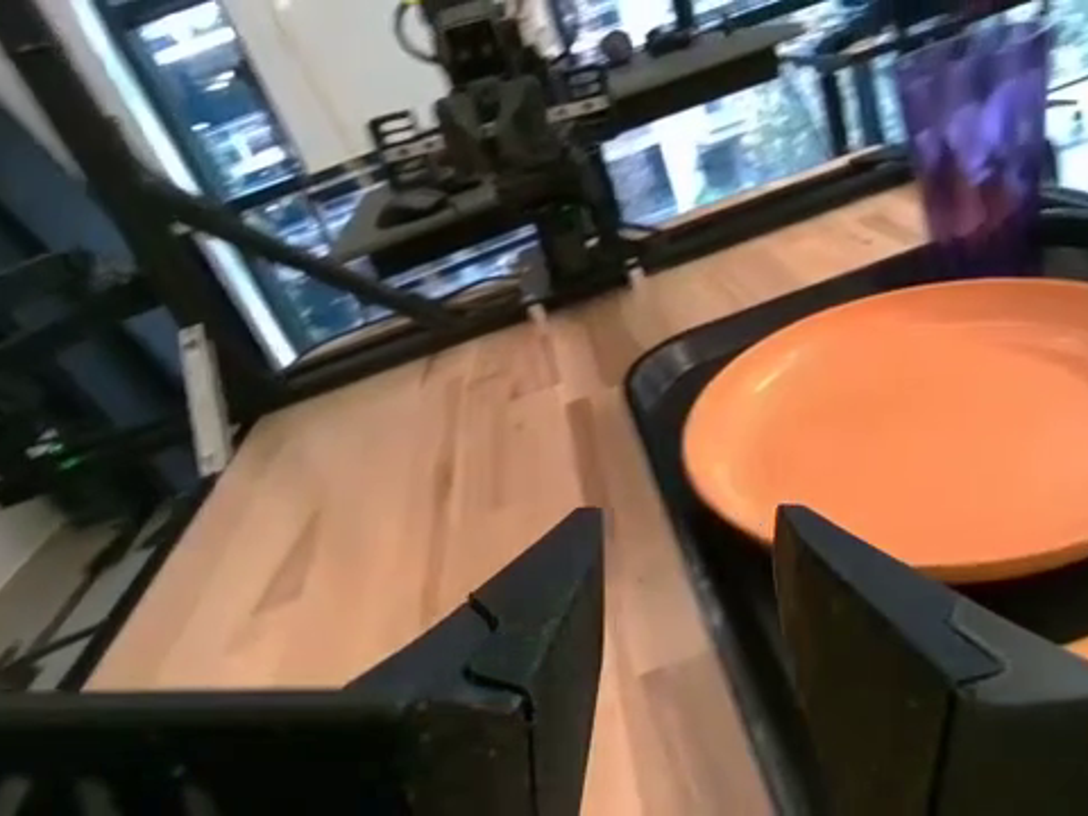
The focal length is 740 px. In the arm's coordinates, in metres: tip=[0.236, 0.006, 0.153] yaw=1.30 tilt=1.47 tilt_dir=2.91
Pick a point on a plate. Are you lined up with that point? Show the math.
Plate: at (978, 431)
Spot straight below the gripper: below the image
Gap right in the image: about 0.128 m
Gap up in the image: about 0.247 m
Image right, in the arm's axes = (cos(yaw), sin(yaw)) = (cos(1.30), sin(1.30)) = (0.267, 0.964)
Image up, in the arm's axes = (-sin(yaw), cos(yaw)) = (-0.964, 0.267)
Move = gap right * image right + gap up * image up = 0.128 * (0.267, 0.964) + 0.247 * (-0.964, 0.267) = (-0.204, 0.189) m
New position = tip + move = (0.236, 0.006) + (-0.204, 0.189) = (0.032, 0.195) m
Length of the move = sqrt((-0.204)^2 + 0.189^2) = 0.278 m
Lined up (within 0.02 m)? 0.278 >= 0.02, so no
